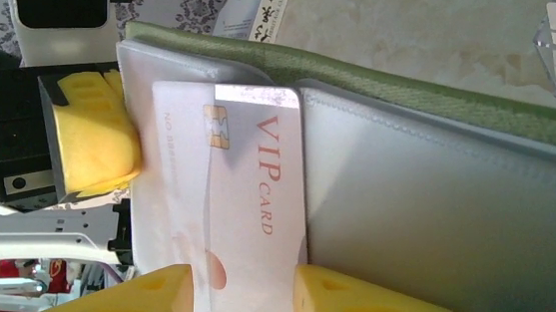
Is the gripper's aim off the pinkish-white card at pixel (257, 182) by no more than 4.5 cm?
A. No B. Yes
B
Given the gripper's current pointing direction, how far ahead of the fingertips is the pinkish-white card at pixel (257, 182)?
1.3 cm
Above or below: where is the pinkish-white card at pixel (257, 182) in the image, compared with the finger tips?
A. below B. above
B
